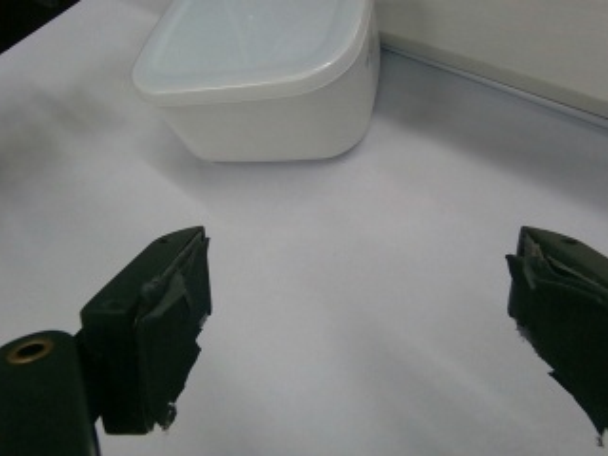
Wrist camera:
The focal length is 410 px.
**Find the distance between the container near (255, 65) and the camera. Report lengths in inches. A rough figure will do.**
around 8 inches

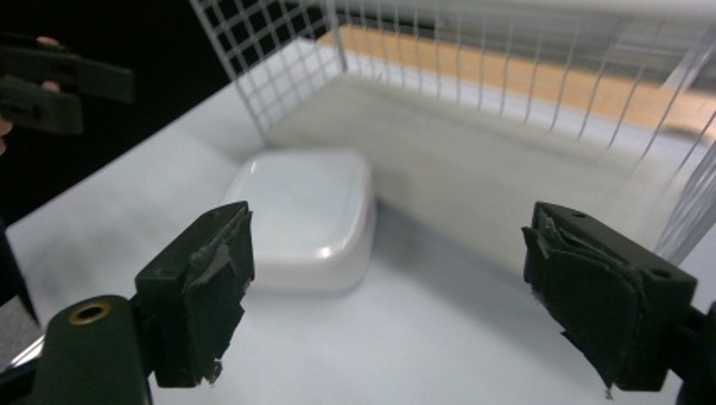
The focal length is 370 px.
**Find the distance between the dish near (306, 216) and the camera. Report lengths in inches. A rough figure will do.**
around 11 inches

